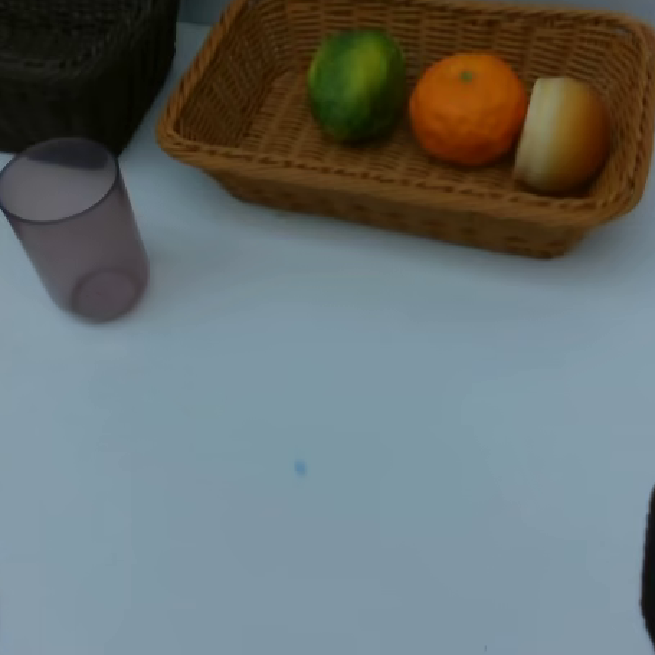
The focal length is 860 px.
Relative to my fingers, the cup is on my left.
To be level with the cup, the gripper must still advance thirty-one centimetres.
